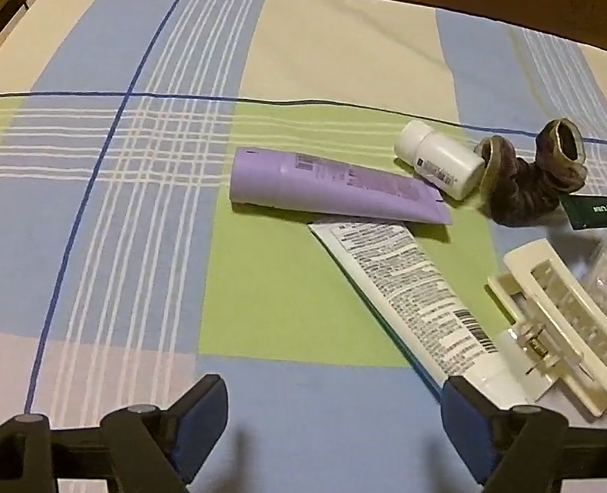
How far off is the spot at pixel (419, 104) from whoever took this picture? (in inches)

about 12.9 inches

Which has the larger distance to the camera, the spot at pixel (293, 372) or the spot at pixel (493, 0)?

the spot at pixel (493, 0)

From the camera, how far is the spot at pixel (223, 119)? (in inches)

about 11.9 inches

Is the spot at pixel (386, 459) farther from the camera than the spot at pixel (327, 118), or is it the other way around?

the spot at pixel (327, 118)

Checking: how far is the spot at pixel (240, 433) from the spot at pixel (327, 118)? (in inches)

about 7.7 inches

Between the spot at pixel (293, 372) and the spot at pixel (419, 104), how far is it? (in inches)

about 8.0 inches

Please report the distance between the lens and the spot at pixel (240, 433). (in inches)

about 7.7 inches

